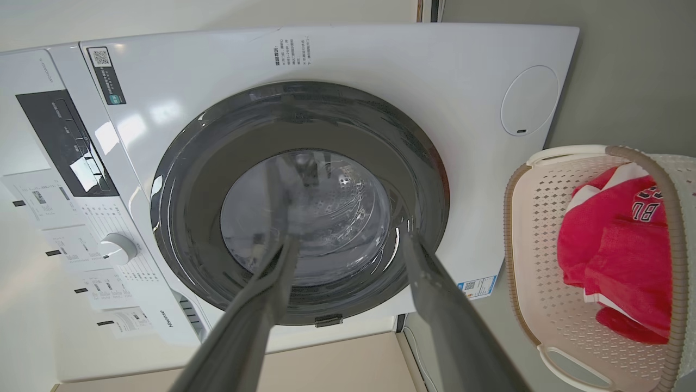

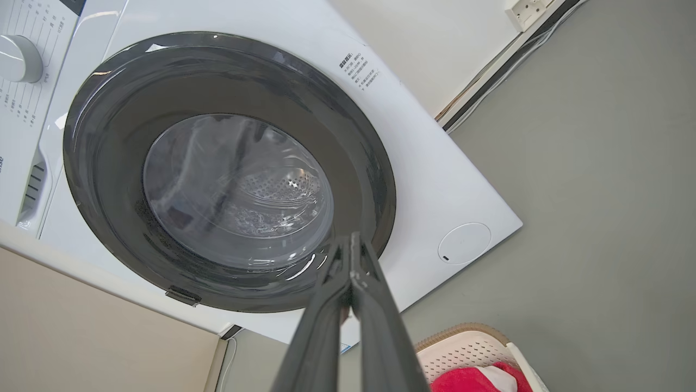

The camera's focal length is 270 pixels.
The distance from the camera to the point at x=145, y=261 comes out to 44.7cm.
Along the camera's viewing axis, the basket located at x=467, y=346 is 36.6cm out.
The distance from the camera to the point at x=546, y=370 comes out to 37.3cm.
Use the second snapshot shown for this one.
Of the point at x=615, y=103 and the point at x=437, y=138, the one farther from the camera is the point at x=615, y=103.
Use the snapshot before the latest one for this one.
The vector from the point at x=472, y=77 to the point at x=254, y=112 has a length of 29.7cm.
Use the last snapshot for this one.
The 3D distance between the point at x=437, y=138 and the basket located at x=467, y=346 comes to 29.6cm.
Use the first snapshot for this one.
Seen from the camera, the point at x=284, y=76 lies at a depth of 33.2cm.
